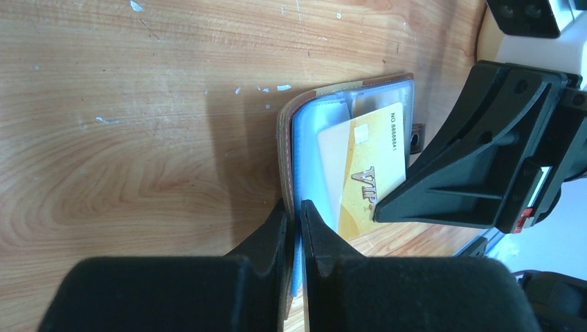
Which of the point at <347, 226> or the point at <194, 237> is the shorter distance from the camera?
the point at <194, 237>
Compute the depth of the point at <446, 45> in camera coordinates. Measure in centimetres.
about 25.4 cm
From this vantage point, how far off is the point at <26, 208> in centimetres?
about 9.3 cm
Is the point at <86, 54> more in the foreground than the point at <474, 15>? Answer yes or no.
yes
